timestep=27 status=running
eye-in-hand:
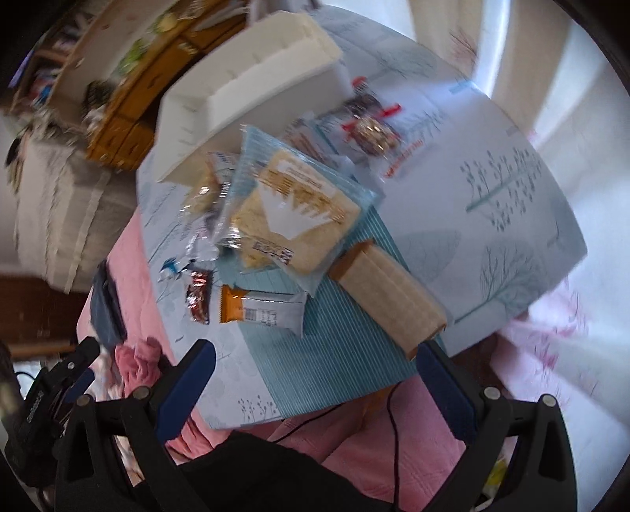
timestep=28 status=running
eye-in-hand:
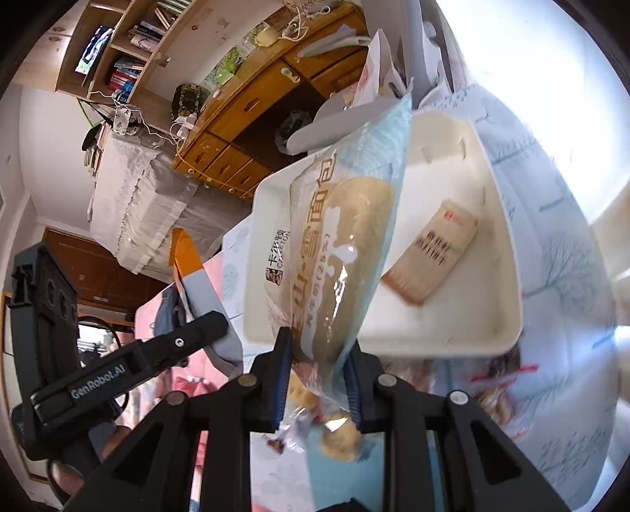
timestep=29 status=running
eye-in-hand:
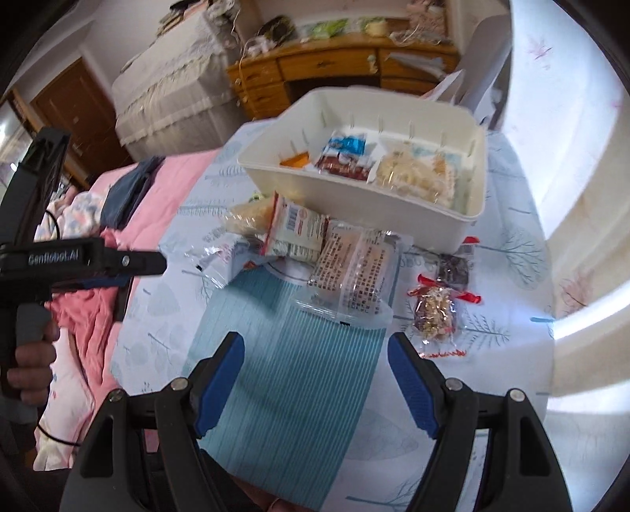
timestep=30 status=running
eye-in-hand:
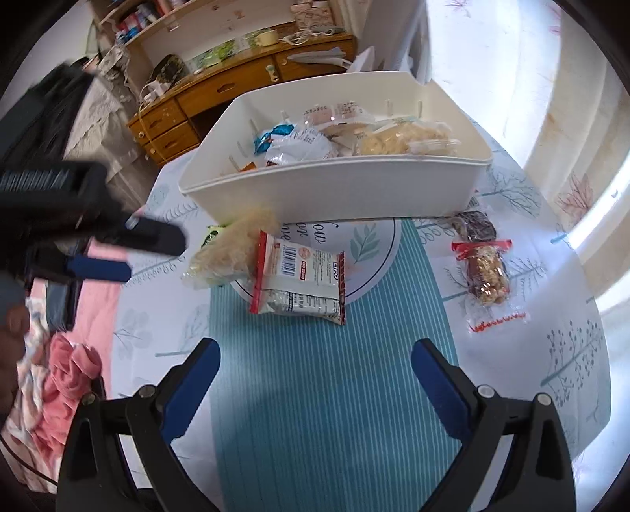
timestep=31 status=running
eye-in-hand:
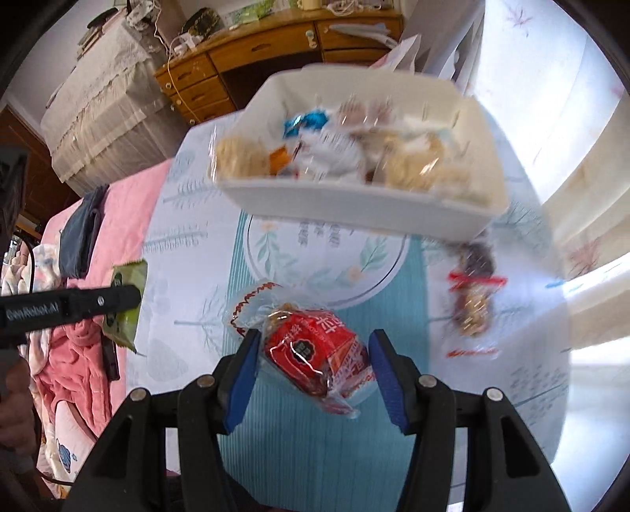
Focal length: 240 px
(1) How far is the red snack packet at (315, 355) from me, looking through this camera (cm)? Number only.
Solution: 10.1
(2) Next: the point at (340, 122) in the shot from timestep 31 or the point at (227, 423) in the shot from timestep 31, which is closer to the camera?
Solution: point at (227, 423) in the shot from timestep 31
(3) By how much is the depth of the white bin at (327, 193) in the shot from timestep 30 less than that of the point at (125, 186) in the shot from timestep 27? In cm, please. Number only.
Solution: 84.9
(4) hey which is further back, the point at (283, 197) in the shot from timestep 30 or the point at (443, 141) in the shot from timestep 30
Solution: point at (283, 197) in the shot from timestep 30
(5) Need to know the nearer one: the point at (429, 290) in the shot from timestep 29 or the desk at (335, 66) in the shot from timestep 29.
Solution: point at (429, 290) in the shot from timestep 29
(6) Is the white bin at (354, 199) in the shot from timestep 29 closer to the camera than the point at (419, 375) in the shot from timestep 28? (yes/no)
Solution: No
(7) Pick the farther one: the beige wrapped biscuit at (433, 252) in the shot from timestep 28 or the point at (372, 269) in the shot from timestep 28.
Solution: beige wrapped biscuit at (433, 252) in the shot from timestep 28
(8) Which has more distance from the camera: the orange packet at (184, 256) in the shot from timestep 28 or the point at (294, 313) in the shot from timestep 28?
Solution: orange packet at (184, 256) in the shot from timestep 28
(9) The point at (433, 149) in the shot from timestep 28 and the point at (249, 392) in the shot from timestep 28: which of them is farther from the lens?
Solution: point at (433, 149) in the shot from timestep 28
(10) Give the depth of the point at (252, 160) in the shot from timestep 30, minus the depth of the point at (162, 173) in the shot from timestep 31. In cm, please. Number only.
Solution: -24.0
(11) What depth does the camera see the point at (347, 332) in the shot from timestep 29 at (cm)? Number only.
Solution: 25.0
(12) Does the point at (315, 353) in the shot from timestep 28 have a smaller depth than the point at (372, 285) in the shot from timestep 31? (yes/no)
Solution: Yes
